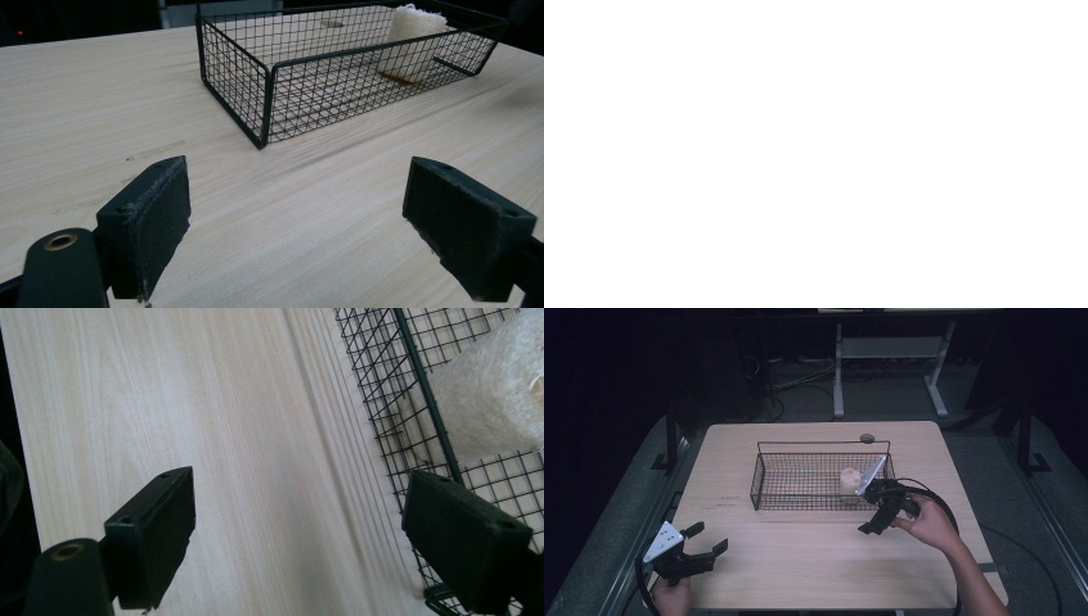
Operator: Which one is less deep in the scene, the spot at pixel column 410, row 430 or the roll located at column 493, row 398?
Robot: the roll located at column 493, row 398
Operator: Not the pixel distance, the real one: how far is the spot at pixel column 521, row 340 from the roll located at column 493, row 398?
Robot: about 23 millimeters
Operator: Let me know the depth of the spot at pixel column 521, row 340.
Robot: about 112 millimeters
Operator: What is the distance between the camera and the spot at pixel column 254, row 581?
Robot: about 187 millimeters
